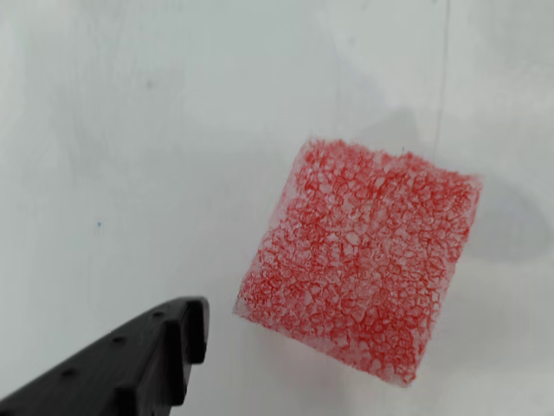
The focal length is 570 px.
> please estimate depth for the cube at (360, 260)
14.5 centimeters.
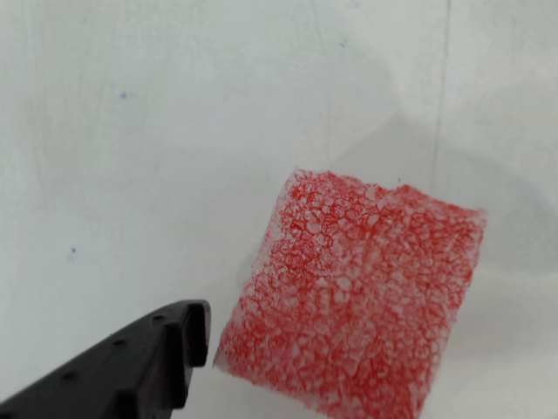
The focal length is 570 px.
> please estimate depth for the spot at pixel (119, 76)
16.9 centimeters.
